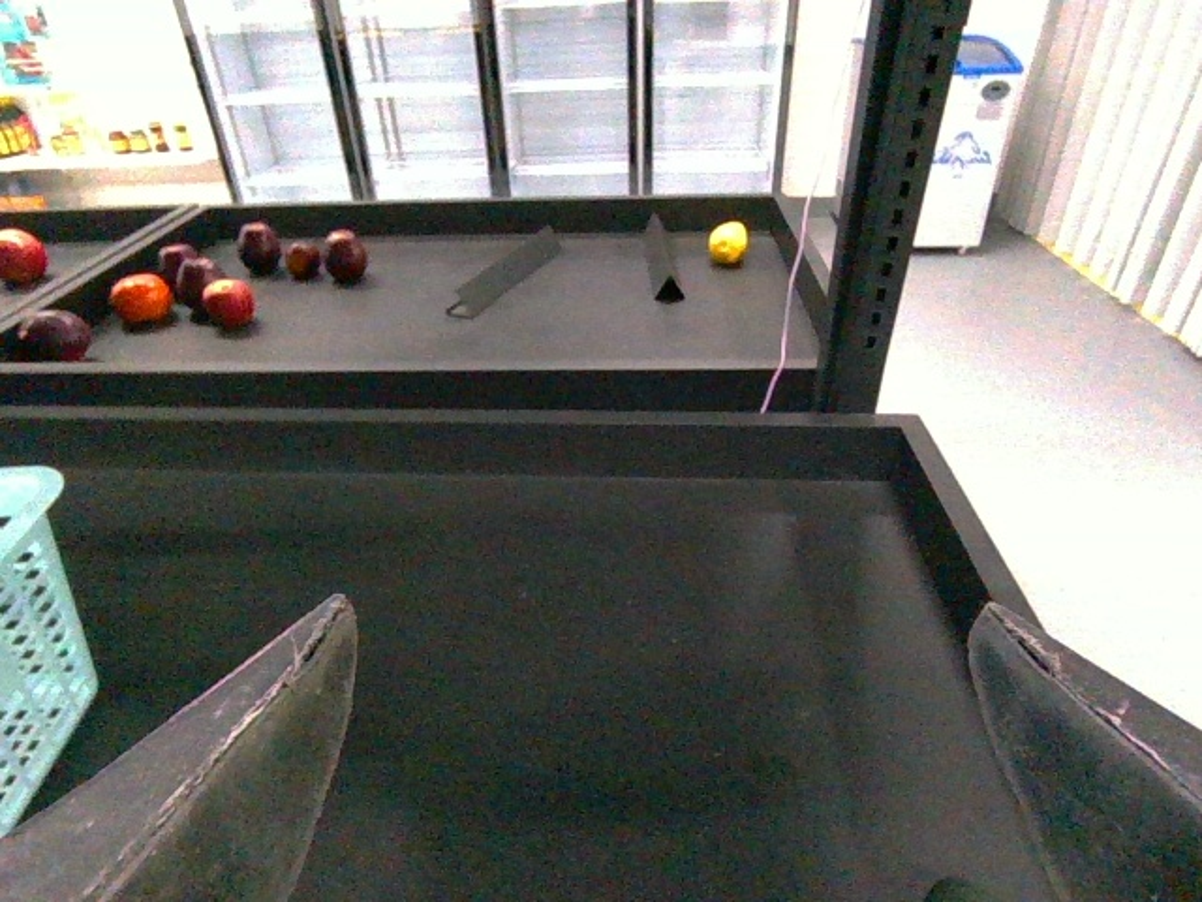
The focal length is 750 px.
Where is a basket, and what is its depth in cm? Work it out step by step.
Position in the image: (36, 621)
Endpoints: (48, 468), (48, 773)
Apparent size = 773 - 468 = 305 px
True size: about 21.1 cm
Depth = focal length * true size / apparent size = 750 * 21.1 / 305 = 51.9 cm
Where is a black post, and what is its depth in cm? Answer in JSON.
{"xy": [883, 205], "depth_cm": 67.3}
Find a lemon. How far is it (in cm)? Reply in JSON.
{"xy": [725, 245], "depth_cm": 132.7}
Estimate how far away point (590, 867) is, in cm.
46.8
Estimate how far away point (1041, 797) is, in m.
0.086
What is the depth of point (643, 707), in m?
0.570
